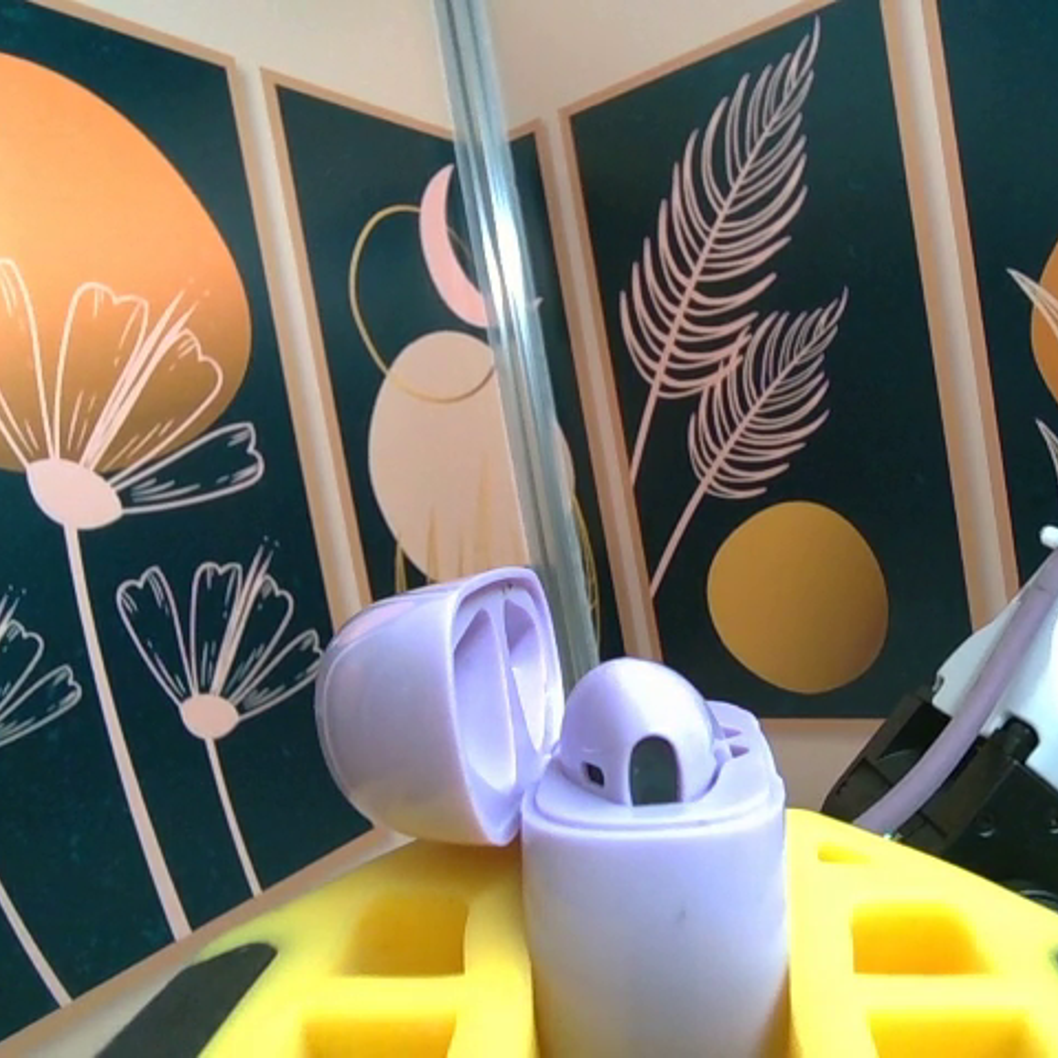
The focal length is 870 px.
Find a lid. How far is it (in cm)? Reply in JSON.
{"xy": [441, 693], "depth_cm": 6.6}
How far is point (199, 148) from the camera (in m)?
0.64
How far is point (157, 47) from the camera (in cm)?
61.9
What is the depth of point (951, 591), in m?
0.74
